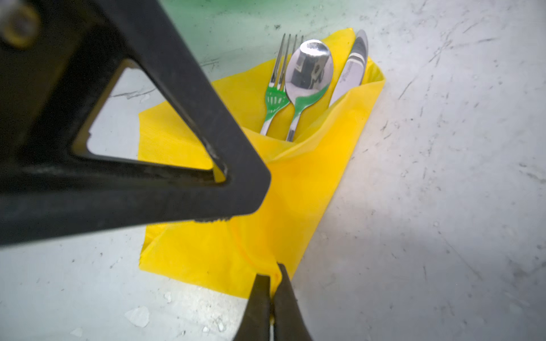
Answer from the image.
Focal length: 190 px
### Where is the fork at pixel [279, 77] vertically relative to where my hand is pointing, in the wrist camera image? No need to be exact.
up by 8 centimetres

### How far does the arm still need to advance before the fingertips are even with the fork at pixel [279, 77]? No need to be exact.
11 centimetres

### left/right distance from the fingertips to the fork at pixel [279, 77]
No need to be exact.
right by 1 centimetre

